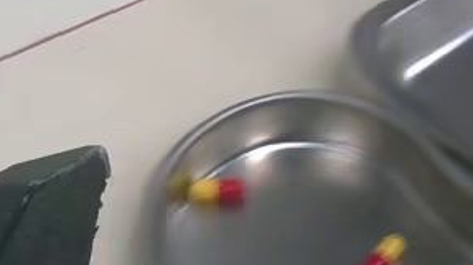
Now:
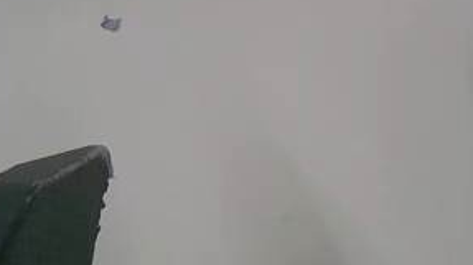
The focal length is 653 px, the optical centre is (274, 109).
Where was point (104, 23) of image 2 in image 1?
out of view
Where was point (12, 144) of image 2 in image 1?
out of view
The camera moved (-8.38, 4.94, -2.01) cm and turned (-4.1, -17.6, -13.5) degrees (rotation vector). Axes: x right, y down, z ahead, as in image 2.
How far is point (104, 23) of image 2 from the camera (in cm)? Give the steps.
Match in image 1: out of view, so can't triangulate
Depth by eye ≈ 24.8 cm
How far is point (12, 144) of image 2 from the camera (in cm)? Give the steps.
Match in image 1: out of view, so can't triangulate
Depth by eye ≈ 20.6 cm
